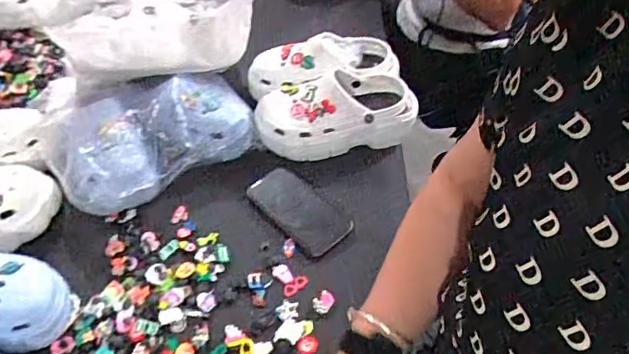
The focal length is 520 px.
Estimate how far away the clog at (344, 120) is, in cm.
84.7
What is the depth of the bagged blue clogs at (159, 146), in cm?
80.9
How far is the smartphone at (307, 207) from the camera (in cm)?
78.2
